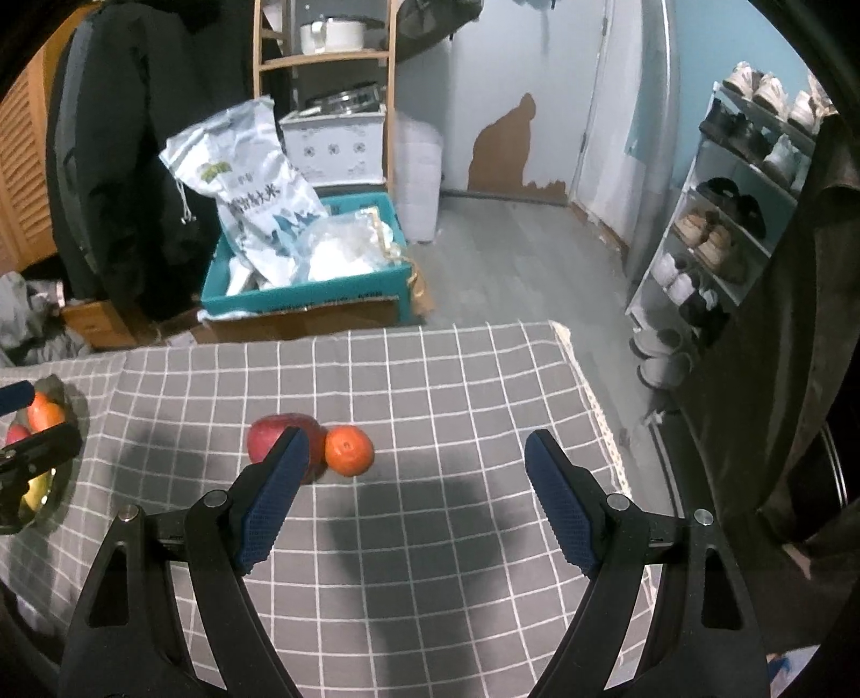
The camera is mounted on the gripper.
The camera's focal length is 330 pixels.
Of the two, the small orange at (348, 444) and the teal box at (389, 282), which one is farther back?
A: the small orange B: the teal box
B
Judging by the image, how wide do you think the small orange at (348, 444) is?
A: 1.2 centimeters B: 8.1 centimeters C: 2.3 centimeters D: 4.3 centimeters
D
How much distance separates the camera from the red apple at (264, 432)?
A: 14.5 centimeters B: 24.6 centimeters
B
